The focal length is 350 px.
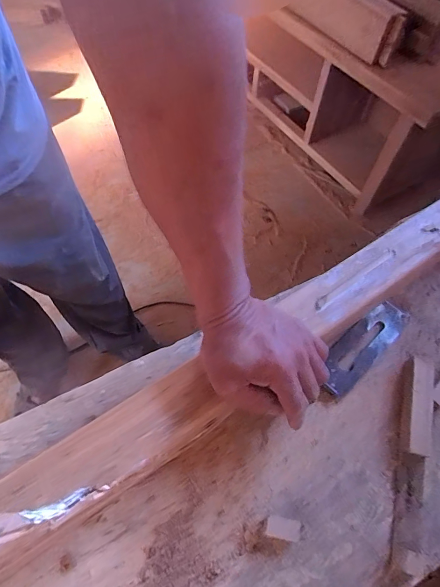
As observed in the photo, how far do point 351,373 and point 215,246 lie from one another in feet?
0.775

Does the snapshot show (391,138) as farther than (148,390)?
Yes

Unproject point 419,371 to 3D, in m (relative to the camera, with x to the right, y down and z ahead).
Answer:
(0.219, 0.085, 0.383)

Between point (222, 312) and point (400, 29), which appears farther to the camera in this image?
point (400, 29)

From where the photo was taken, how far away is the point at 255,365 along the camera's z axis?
0.296m

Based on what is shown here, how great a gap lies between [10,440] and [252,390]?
25.3cm

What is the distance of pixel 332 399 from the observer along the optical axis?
38.0 centimetres

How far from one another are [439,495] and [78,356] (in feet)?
3.230

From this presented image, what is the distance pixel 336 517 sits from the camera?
32.5 cm

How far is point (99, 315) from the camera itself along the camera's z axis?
931mm

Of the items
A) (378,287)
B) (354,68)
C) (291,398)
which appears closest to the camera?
(291,398)

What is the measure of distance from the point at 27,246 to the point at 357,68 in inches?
54.34

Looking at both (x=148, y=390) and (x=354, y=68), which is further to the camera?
(x=354, y=68)

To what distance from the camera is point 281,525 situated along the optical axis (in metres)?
0.315

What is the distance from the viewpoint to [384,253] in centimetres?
43.8

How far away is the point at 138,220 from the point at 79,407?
3.725ft

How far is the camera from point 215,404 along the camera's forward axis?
316 mm

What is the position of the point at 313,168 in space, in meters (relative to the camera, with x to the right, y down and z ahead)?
(0.465, -0.620, 1.726)

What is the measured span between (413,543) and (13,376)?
1.087 metres

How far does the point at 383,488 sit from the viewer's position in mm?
339

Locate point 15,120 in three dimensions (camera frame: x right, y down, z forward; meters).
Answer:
(-0.254, -0.214, 0.431)

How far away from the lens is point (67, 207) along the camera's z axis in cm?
57.7

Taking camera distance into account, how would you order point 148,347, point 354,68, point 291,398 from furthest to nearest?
point 354,68 → point 148,347 → point 291,398
